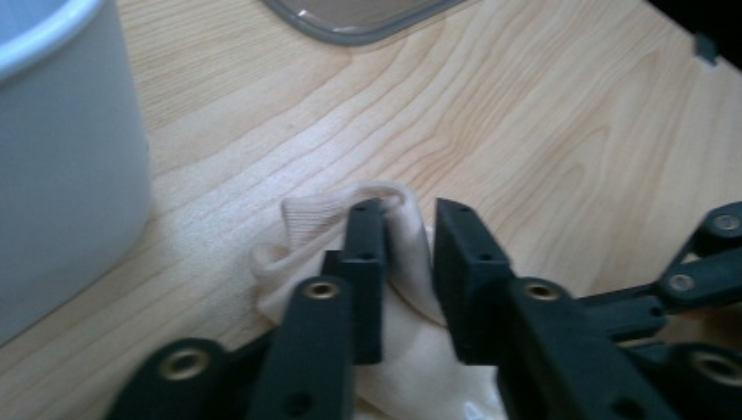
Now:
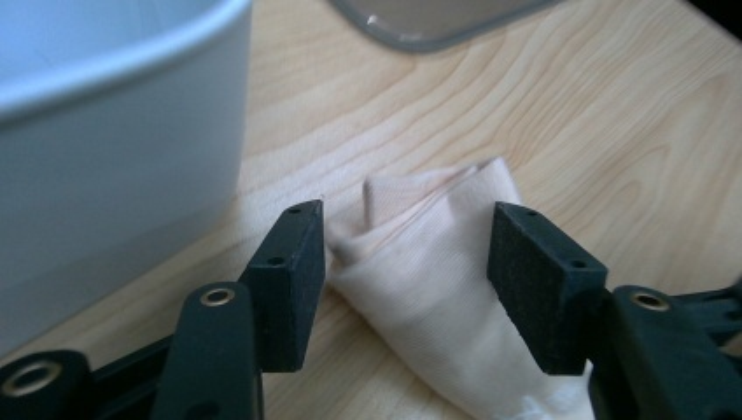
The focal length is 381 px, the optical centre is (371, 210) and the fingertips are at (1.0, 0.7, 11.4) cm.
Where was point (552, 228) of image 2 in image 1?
[476, 222]
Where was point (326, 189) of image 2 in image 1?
[258, 201]
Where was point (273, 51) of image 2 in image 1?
[192, 51]
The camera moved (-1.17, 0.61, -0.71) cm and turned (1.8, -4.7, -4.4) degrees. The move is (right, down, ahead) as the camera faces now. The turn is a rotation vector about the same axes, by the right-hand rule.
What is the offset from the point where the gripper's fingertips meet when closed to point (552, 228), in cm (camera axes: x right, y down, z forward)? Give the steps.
Same point in image 1: (476, 222)
Lens distortion: small
Corrected for the turn = (476, 222) rotated by (-1.8, 4.7, 4.4) degrees = (509, 244)
Parallax in x = 509 - 552 = -43 px
Pixels from centre = 509 - 371 = 138 px
Depth = (focal length · move right - pixels from centre · move ahead) / parallax = (381 · (-1.17) - 138 · (-0.71)) / (-43) = (-445.77 - (-97.98)) / (-43) = -347.79 / (-43) = 8.1 cm
Right of the camera = (x - centre x) · depth / focal length = (552 - 371) · 8.1 / 381 = 3.8 cm
Down from the camera = (y - centre y) · depth / focal length = (228 - 210) · 8.1 / 381 = 0.4 cm
Offset = (right, down, depth) - fingertips = (3.8, 0.4, 8.1) - (1.0, 0.7, 11.4) = (2.8, -0.3, -3.3) cm
Between the fingers? maybe
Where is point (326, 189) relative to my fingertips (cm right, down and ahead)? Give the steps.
Same point in image 1: (258, 201)
Lens distortion: small
Corrected for the turn = (258, 201) rotated by (-1.8, 4.7, 4.4) degrees = (292, 206)
Parallax in x = 292 - 326 = -34 px
Pixels from centre = 292 - 371 = -79 px
Depth = (focal length · move right - pixels from centre · move ahead) / parallax = (381 · (-1.17) - (-79) · (-0.71)) / (-34) = (-445.77 - 56.09) / (-34) = -501.86 / (-34) = 14.8 cm
Right of the camera = (x - centre x) · depth / focal length = (326 - 371) · 14.8 / 381 = -1.7 cm
Down from the camera = (y - centre y) · depth / focal length = (189 - 210) · 14.8 / 381 = -0.8 cm
Offset = (right, down, depth) - fingertips = (-1.7, -0.8, 14.8) - (1.0, 0.7, 11.4) = (-2.7, -1.5, 3.4) cm
Between the fingers? no
